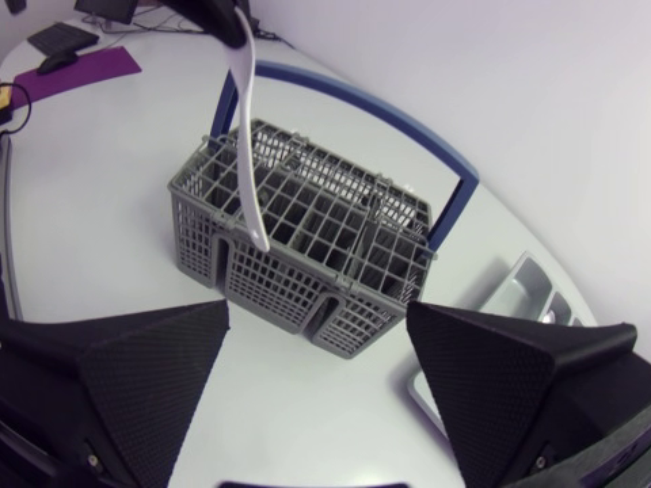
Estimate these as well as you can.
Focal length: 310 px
**Measure how far the point at (x=103, y=283) and the basket at (x=305, y=237) are from each other. A rough figure will do. Reply in plain English.**
Going straight from the point at (x=103, y=283) to the basket at (x=305, y=237) covers 0.22 m.

**what is distance of the basket at (x=305, y=237) to the camera
A rough figure will do. Reply in plain English.**
The depth of the basket at (x=305, y=237) is 0.24 m.

**The point at (x=459, y=213) further away than the point at (x=570, y=297)? Reply YES or NO.**
NO

**How far does the camera sit from the point at (x=441, y=449)? A rough figure will do. Reply in plain English.**
Looking through the camera, the point at (x=441, y=449) is about 0.27 m away.

**Let me know the depth of the point at (x=103, y=283). A rough figure will do. Reply in plain English.**
The camera depth at the point at (x=103, y=283) is 0.26 m.

**Is the point at (x=278, y=19) or is the point at (x=368, y=307) the farther one from the camera? Reply in plain English.**
Between the point at (x=278, y=19) and the point at (x=368, y=307), the object deeper in the scene is the point at (x=278, y=19).

**depth from camera for the point at (x=494, y=168)
A rough figure will do. Reply in plain English.**
Measured from the camera, the point at (x=494, y=168) is 0.67 m away.

